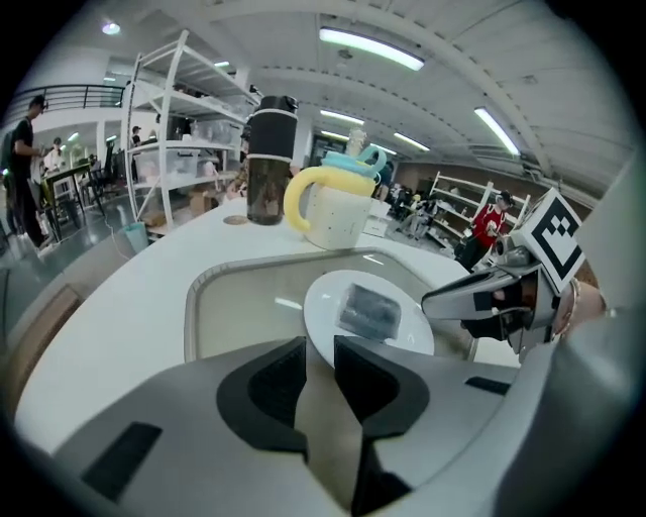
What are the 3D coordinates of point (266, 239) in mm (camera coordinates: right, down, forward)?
(-97, -37, 265)

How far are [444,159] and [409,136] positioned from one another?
4.857ft

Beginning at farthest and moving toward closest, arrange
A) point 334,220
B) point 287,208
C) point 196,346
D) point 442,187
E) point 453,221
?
point 442,187 → point 453,221 → point 334,220 → point 287,208 → point 196,346

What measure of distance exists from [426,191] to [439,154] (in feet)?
4.386

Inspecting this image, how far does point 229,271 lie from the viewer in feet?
0.582

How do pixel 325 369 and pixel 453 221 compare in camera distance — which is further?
pixel 453 221

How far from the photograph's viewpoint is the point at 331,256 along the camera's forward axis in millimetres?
262

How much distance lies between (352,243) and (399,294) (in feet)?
0.440

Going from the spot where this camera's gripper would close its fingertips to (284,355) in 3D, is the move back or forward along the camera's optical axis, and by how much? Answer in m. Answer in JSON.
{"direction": "back", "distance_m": 0.036}

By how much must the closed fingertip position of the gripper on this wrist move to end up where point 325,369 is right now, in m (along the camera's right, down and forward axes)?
(-0.004, 0.038, 0.003)

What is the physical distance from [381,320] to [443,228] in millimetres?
4776

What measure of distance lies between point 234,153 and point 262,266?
259.3 cm

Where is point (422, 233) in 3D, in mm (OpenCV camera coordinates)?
(2704, -711, 3642)

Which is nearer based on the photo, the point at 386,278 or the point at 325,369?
the point at 325,369

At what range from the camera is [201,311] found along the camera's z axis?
12.4 cm

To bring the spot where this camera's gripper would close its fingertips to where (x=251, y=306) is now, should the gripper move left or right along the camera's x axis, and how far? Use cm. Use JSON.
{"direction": "left", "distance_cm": 8.0}

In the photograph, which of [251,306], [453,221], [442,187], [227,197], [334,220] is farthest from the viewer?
[442,187]

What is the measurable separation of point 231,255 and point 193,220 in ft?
0.595

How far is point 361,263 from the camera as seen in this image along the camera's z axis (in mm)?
268

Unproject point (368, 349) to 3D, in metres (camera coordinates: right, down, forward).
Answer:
(0.028, 0.052, 0.080)

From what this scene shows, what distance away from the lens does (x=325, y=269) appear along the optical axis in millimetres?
230

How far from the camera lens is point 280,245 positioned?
25.7cm

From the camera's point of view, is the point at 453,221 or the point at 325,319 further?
the point at 453,221

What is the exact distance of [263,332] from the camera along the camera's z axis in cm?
12.7

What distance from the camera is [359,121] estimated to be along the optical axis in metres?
3.399

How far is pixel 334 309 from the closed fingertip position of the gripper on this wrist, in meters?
0.048

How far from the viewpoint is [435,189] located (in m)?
3.733
